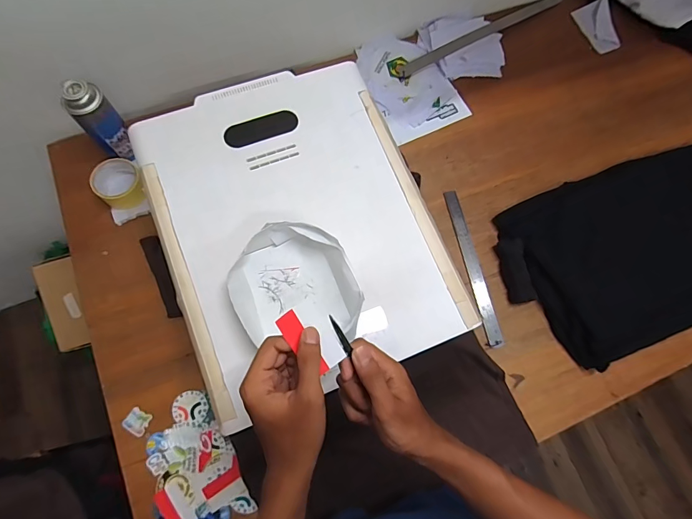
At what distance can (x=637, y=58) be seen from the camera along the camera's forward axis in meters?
0.937

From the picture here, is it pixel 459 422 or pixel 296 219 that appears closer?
pixel 296 219

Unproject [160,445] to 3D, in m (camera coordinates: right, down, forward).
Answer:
(-0.306, 0.305, 0.634)

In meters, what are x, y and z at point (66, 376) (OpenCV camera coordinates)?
(-1.017, 0.424, 1.402)

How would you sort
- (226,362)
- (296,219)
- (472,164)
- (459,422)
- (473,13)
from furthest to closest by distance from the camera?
(473,13)
(472,164)
(459,422)
(296,219)
(226,362)

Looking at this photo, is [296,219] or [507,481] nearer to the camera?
[507,481]

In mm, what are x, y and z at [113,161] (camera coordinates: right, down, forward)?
(-450, -190, 748)

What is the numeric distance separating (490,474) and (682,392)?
1.669m

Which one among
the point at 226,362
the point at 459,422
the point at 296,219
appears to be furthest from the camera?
the point at 459,422

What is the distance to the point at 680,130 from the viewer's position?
898 mm

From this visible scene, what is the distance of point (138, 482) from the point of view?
62.3cm

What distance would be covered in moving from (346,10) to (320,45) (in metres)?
0.104

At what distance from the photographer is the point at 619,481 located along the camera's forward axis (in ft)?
4.651

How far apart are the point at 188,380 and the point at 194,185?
0.333 meters

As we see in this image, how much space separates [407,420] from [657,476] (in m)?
1.677

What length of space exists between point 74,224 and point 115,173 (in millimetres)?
125

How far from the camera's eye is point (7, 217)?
1.588 meters

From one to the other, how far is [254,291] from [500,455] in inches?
20.38

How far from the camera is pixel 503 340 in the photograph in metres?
0.730

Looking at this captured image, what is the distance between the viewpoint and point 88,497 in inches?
29.19

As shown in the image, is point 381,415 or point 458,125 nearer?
point 381,415

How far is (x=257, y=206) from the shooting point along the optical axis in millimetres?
595

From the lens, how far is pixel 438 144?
33.43 inches
